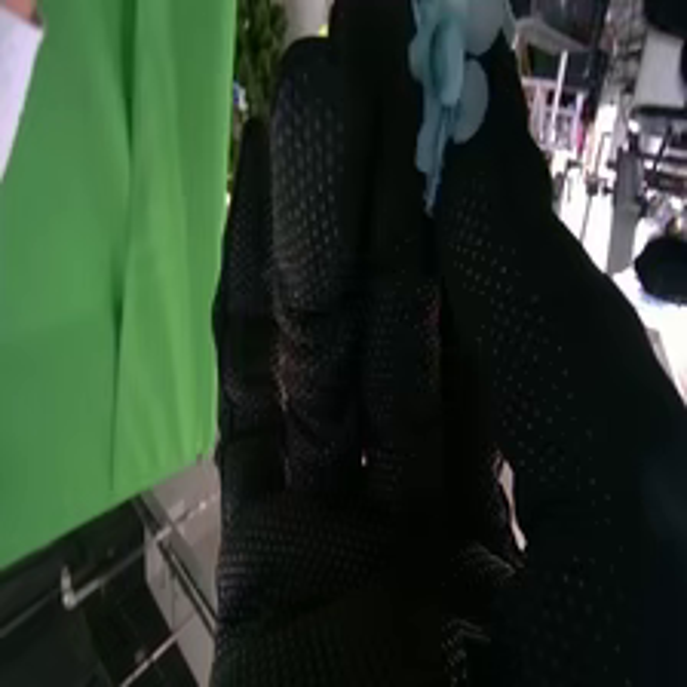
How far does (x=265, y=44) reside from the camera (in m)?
1.534

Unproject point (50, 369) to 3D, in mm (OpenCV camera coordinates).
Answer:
(-753, 41, 873)

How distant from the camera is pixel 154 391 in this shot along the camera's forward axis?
1.065 meters

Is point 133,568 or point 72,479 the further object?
point 133,568

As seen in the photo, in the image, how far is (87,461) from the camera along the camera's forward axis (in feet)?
3.255

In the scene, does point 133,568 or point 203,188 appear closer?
point 203,188

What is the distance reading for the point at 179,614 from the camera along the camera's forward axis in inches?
106.29

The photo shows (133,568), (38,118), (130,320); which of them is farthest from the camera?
(133,568)

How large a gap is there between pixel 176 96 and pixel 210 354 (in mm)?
474

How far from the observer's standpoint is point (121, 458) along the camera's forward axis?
1.053 m

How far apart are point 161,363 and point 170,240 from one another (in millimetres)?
225

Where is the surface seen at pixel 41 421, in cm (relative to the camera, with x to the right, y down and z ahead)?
(-79.5, 11.9, 89.5)

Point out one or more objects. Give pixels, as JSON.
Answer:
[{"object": "light blue flower", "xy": [449, 78]}]

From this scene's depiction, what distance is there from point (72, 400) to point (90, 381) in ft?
0.163

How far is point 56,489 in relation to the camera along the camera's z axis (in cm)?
96.1

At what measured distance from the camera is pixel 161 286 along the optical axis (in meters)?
0.990

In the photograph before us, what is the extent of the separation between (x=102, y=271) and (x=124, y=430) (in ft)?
0.980

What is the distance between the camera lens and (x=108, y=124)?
31.84 inches
